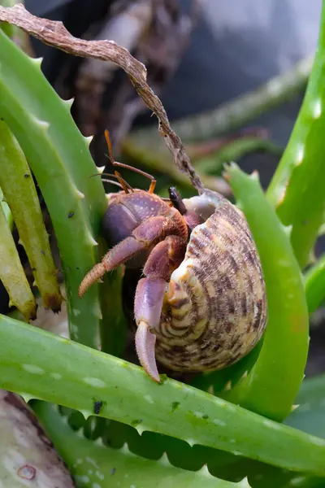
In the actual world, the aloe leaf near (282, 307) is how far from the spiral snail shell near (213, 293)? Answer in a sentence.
The spiral snail shell near (213, 293) lies at a distance from the aloe leaf near (282, 307) of about 1.5 cm.
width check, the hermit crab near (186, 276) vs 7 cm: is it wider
No
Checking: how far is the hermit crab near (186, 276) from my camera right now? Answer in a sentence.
The camera is separated from the hermit crab near (186, 276) by 15.8 cm.
